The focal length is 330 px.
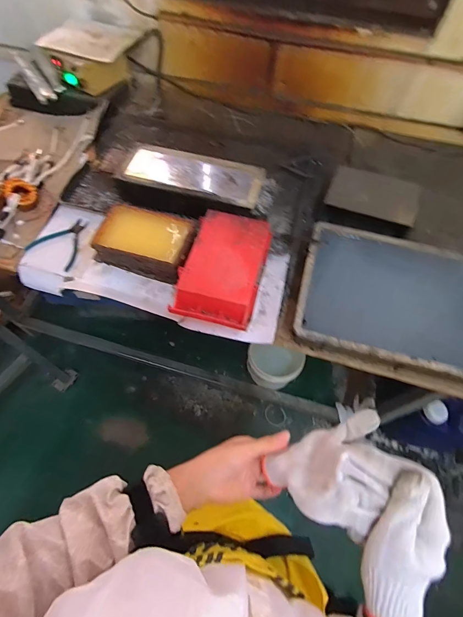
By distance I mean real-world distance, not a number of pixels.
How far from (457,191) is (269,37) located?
0.70 meters

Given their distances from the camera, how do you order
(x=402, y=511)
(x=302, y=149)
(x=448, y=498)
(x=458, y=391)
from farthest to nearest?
(x=448, y=498)
(x=302, y=149)
(x=458, y=391)
(x=402, y=511)

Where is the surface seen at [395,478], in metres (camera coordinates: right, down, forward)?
(0.153, 0.159, 0.308)

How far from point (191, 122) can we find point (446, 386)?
3.433ft

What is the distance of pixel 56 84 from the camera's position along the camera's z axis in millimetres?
1007

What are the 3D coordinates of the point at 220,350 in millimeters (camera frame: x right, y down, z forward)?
(-50, 194, 1535)

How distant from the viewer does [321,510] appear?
31.9 cm

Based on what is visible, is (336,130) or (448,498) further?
(448,498)

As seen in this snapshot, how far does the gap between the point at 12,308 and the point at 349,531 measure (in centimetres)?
158.3

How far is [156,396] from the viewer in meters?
1.43

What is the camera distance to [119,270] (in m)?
0.75

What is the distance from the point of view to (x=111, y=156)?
0.85 m

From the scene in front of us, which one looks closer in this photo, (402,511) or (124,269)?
(402,511)

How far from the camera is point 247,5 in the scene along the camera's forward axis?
0.92 metres

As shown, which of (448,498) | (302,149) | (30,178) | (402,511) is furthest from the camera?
(448,498)

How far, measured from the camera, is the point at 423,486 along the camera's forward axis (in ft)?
0.95

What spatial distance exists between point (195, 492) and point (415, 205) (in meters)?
0.77

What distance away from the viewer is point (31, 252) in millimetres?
777

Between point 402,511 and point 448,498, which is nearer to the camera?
point 402,511

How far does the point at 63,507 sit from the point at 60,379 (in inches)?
45.61

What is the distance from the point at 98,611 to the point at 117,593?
1.5cm

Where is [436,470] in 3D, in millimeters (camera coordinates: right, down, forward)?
(840, 663, 1342)

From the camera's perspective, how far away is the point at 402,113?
1.02m
